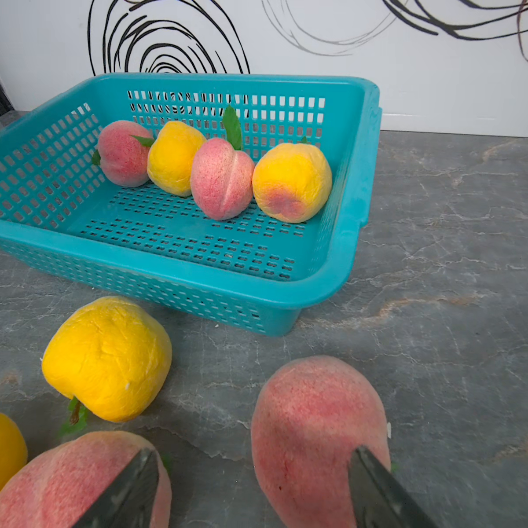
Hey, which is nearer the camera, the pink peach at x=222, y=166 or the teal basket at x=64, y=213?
The pink peach.
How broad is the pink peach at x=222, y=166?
59 mm.
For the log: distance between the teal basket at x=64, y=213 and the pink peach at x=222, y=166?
205 mm.
